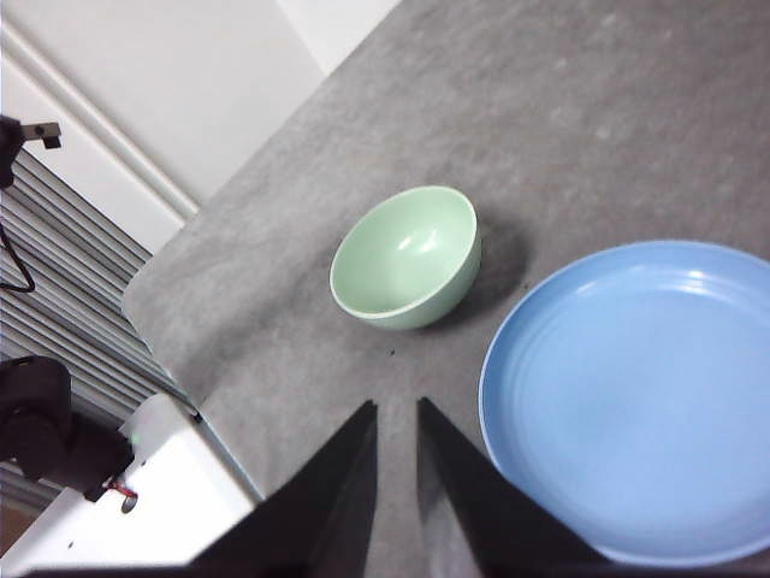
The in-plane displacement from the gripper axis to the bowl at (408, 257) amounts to 13 mm to the right and 85 mm down.
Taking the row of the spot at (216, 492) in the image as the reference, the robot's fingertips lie above it.
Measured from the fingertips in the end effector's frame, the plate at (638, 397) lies 146 mm to the right, 109 mm down and 177 mm forward.
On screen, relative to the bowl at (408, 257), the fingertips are lower.
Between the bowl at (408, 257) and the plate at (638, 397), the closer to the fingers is the plate.
